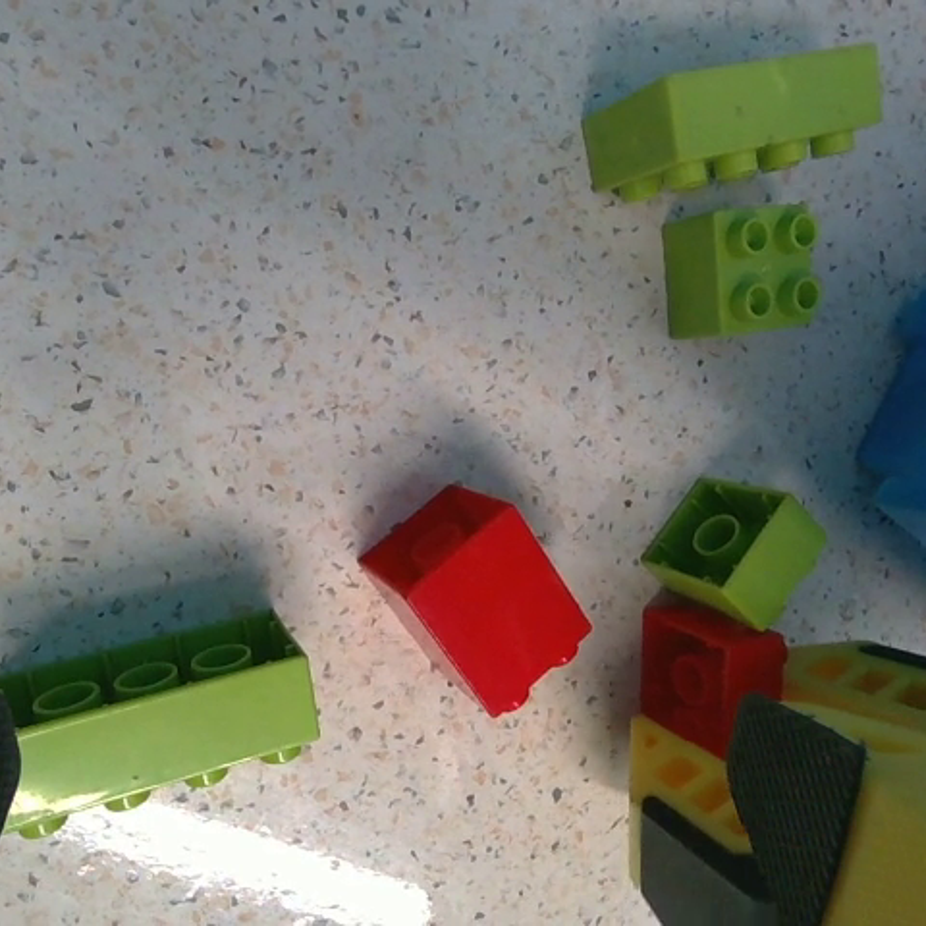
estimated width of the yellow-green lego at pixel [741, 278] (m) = 0.04
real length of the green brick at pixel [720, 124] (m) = 0.07
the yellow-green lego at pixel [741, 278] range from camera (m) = 0.19
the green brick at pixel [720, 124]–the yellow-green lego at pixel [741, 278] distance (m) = 0.04
